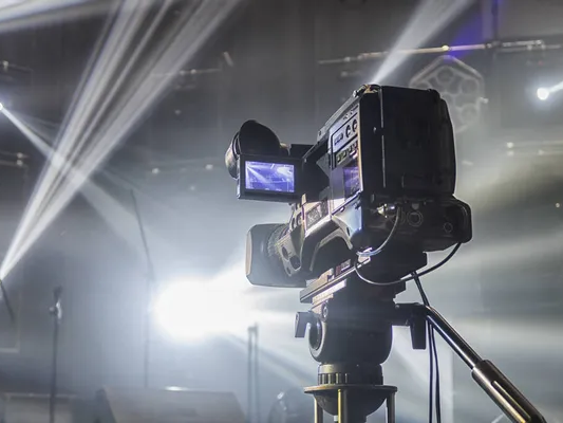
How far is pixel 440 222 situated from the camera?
1071 mm

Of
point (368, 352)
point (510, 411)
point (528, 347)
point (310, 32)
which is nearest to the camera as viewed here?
point (510, 411)

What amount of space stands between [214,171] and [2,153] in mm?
1551

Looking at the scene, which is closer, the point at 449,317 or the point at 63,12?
the point at 449,317

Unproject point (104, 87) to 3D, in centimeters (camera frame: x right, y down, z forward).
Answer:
(-127, -89, 501)

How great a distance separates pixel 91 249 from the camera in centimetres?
553

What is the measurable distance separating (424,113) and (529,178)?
3552 millimetres

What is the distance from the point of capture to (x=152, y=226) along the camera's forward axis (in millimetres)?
5536

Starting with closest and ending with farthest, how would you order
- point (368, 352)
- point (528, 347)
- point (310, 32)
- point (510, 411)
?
1. point (510, 411)
2. point (368, 352)
3. point (528, 347)
4. point (310, 32)

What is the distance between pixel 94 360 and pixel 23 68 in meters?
2.27

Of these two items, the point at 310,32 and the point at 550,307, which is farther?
the point at 310,32

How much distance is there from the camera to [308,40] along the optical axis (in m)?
4.97

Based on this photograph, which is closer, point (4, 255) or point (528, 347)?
point (528, 347)

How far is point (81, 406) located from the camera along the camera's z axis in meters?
4.26

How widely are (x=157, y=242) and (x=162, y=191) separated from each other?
442 mm

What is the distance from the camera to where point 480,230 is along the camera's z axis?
4415 mm

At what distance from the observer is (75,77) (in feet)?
16.9

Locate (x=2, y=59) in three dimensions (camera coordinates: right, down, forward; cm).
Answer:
(-200, -109, 501)

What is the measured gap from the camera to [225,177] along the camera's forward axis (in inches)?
207

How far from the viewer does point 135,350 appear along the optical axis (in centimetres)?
548

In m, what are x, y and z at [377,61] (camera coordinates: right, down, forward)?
(0.65, -1.00, 4.67)

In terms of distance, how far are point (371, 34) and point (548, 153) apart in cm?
143

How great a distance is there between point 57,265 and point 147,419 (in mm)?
2414
